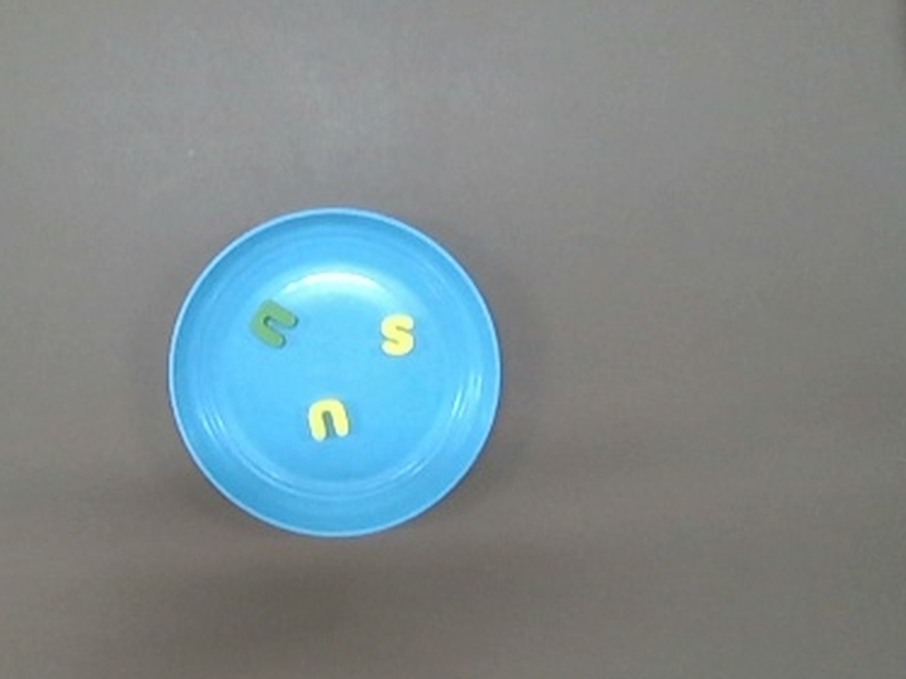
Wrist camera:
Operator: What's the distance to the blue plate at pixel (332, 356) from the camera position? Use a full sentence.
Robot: From the viewpoint of this photo, the blue plate at pixel (332, 356) is 0.575 m away.
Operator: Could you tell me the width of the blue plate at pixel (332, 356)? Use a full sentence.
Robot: From the image, the width of the blue plate at pixel (332, 356) is estimated at 0.197 m.
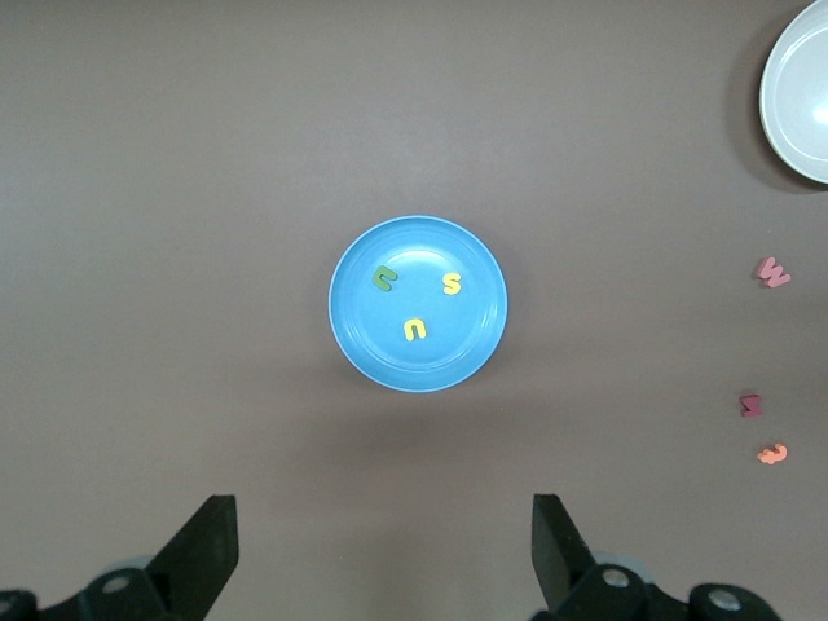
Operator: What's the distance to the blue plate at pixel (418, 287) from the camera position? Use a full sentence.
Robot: From the viewpoint of this photo, the blue plate at pixel (418, 287) is 0.569 m away.
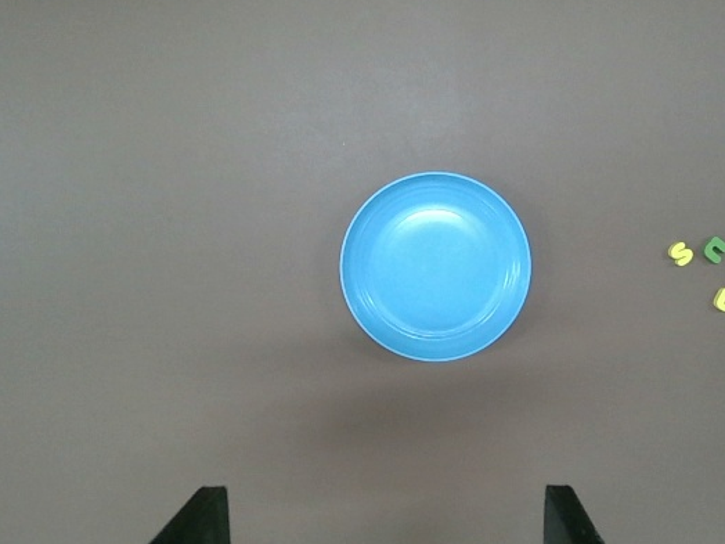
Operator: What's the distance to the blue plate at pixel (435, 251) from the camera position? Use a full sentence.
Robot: From the viewpoint of this photo, the blue plate at pixel (435, 251) is 0.569 m away.
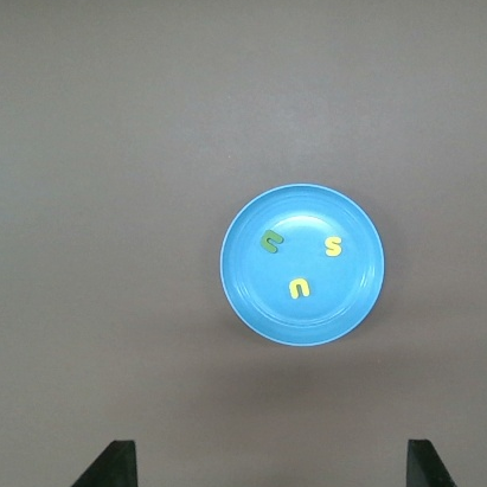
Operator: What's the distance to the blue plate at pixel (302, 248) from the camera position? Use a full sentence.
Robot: From the viewpoint of this photo, the blue plate at pixel (302, 248) is 0.567 m away.
